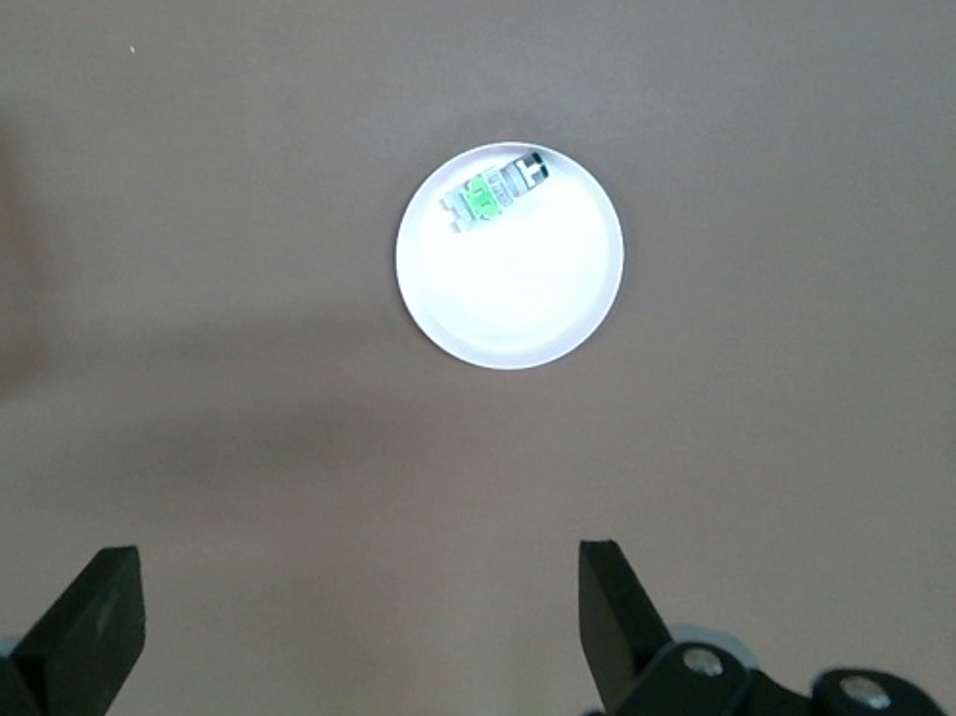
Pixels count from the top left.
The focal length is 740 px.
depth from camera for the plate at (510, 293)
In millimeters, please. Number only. 624
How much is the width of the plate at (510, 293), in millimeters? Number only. 186
